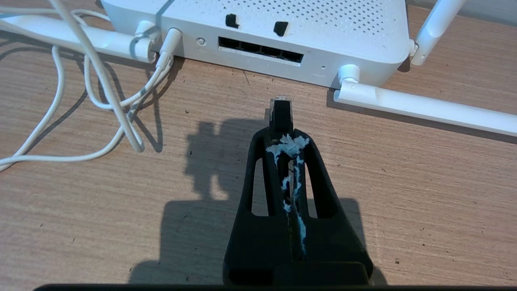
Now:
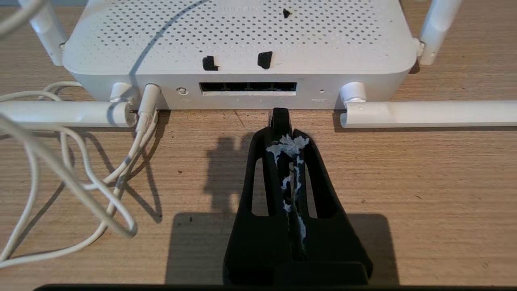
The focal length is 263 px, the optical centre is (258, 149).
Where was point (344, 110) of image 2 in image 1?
[338, 89]
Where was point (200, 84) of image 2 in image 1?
[219, 38]
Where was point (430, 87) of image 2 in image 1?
[414, 85]
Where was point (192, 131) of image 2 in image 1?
[203, 80]
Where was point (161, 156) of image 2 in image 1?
[171, 96]
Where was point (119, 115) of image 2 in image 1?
[141, 49]
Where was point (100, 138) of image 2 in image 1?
[117, 69]
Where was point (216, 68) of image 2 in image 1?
[237, 26]
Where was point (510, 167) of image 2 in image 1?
[460, 161]
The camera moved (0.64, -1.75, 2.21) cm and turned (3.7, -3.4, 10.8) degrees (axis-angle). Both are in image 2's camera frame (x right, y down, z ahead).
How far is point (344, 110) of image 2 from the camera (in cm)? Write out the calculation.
Same point in image 1: (338, 89)
Lens distortion: small
Without the rotation = (338, 89) rotated by (-3.7, 3.4, -10.8) degrees = (343, 90)
Shift in y = 90 − 110 = -20 px
Pixels from centre = 90 − 149 = -59 px
Depth = (focal length × move down − pixels from centre × move ahead) / shift = (263 × (-1.75) − (-59) × 2.21) / (-20) = (-460.25 − (-130.39)) / (-20) = -329.86 / (-20) = 16.5 cm
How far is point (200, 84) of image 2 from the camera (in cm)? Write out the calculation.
Same point in image 1: (219, 38)
Lens distortion: small
Without the rotation = (219, 38) rotated by (-3.7, 3.4, -10.8) degrees = (218, 66)
Shift in x = 218 − 200 = 18 px
Pixels from centre = 218 − 258 = -40 px
Depth = (focal length × move right − pixels from centre × move ahead) / shift = (263 × 0.64 − (-40) × 2.21) / 18 = (168.32 − (-88.4)) / 18 = 256.72 / 18 = 14.3 cm
